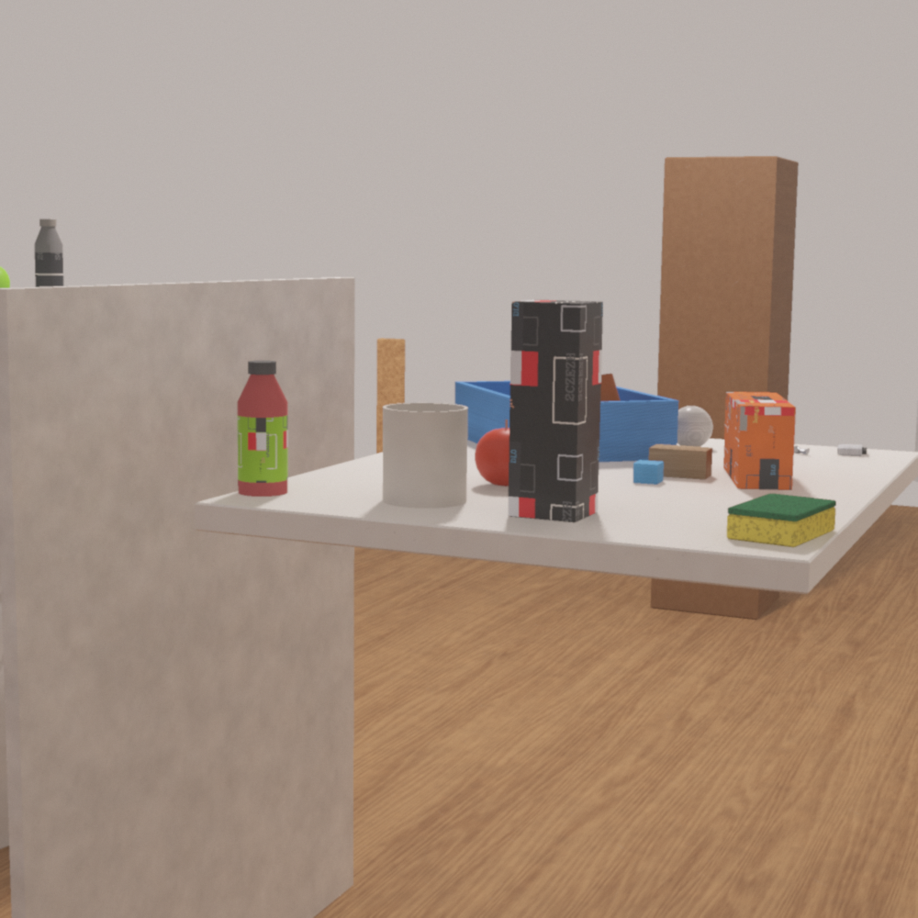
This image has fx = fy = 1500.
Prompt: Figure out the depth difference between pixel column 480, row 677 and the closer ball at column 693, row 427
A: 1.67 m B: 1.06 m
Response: A: 1.67 m

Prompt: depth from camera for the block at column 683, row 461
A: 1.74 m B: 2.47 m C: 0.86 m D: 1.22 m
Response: A: 1.74 m

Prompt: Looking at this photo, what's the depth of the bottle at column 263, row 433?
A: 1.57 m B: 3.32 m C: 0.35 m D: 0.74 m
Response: A: 1.57 m

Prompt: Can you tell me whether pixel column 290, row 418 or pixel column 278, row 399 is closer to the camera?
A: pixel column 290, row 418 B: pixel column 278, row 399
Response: B: pixel column 278, row 399

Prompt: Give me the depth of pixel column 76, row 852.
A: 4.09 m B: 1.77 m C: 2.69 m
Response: B: 1.77 m

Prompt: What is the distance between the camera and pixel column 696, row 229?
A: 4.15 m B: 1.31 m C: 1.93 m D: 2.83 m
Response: A: 4.15 m

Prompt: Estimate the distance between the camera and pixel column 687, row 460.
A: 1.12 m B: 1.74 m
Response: B: 1.74 m

